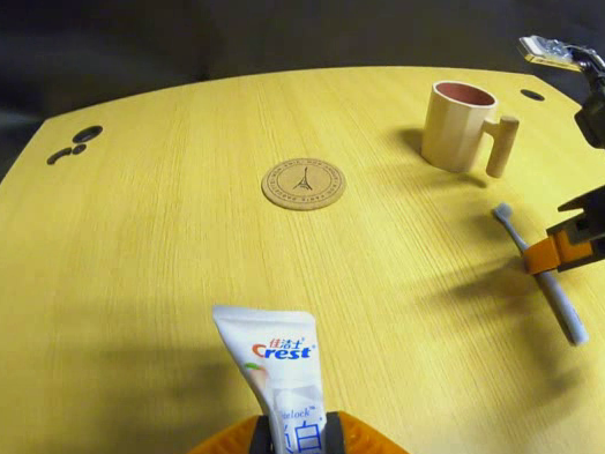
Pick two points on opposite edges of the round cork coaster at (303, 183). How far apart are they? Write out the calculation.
Actual size ≈ 8.7 cm
Opposite edges: (261, 184), (344, 184)
Apparent size = 344 - 261 = 83 px
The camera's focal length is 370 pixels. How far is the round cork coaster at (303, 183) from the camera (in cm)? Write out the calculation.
Depth = focal length × actual size / apparent size = 370 × 8.7 / 83 = 38.8 cm
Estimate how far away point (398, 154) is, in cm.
41.9
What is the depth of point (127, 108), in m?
0.533
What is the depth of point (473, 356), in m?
0.247
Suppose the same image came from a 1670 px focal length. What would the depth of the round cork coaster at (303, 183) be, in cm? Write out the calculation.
Depth = focal length × actual size / apparent size = 1670 × 8.7 / 83 = 175.0 cm
